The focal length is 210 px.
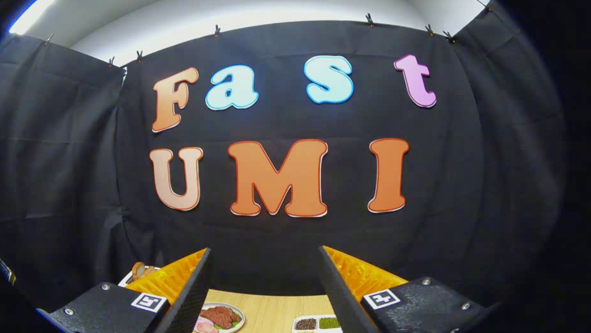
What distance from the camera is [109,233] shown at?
0.673 metres

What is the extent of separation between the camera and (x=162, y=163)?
2.519 ft

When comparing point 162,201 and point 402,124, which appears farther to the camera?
point 162,201

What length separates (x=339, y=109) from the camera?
2.299ft

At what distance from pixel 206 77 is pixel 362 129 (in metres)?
0.664

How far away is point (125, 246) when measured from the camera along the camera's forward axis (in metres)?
0.741

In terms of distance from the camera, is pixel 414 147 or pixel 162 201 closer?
pixel 414 147

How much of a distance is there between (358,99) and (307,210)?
0.488 m

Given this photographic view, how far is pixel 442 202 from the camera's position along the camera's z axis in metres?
0.674

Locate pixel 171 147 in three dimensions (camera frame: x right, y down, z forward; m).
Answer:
(-0.518, -0.095, 0.765)

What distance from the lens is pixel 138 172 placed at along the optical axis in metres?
0.793

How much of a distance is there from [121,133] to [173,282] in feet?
3.656

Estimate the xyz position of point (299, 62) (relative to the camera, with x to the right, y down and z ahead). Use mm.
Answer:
(27, -453, 705)

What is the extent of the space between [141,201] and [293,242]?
2.473ft

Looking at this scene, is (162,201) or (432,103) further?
(162,201)

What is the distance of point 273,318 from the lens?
0.519 metres

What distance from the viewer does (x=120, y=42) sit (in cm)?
76.1

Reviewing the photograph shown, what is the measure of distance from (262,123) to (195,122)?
0.924 ft

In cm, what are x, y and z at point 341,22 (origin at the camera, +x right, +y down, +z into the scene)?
(22.8, -70.2, 67.9)

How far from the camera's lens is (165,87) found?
2.502 ft

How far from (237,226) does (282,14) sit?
3.551ft
